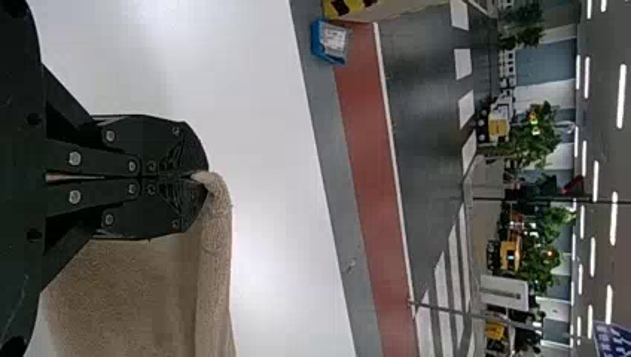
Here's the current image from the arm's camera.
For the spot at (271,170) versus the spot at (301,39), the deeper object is the spot at (301,39).
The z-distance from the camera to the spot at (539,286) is 30 ft.
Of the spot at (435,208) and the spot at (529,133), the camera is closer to the spot at (435,208).
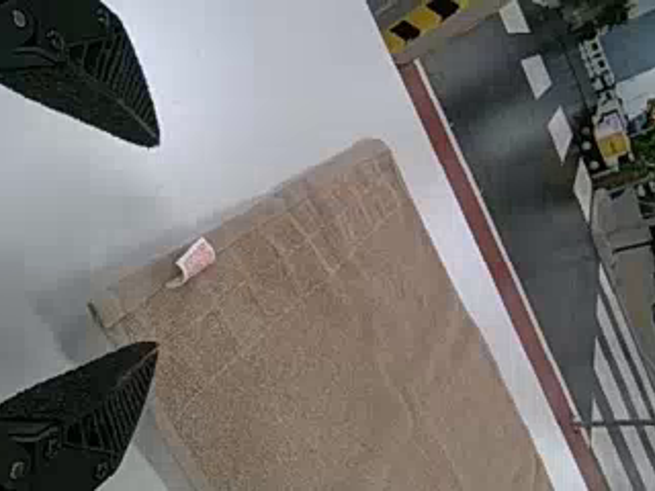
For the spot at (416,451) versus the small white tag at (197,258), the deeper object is the spot at (416,451).
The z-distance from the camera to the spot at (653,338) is 24 ft.
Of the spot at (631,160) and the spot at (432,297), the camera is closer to the spot at (432,297).
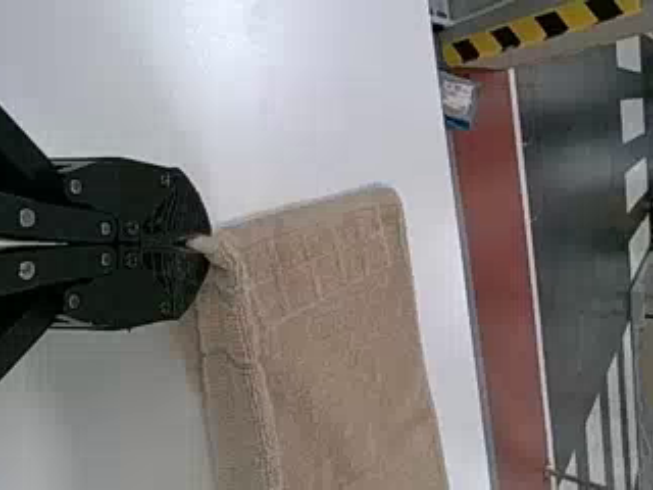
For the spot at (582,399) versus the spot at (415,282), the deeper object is the spot at (582,399).
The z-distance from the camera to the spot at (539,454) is 10 ft.
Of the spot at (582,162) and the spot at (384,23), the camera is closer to the spot at (384,23).
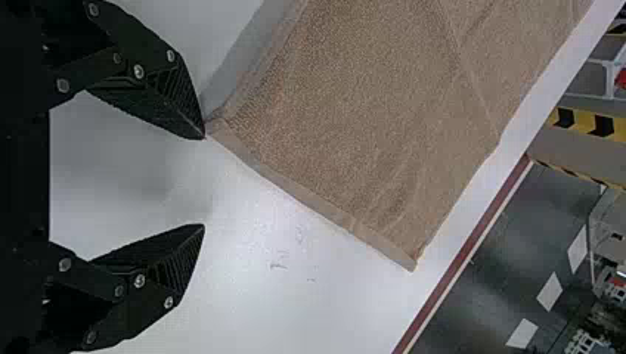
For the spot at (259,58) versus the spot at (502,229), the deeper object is the spot at (502,229).
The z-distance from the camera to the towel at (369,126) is 1 ft.
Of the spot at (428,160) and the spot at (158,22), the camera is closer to the spot at (158,22).
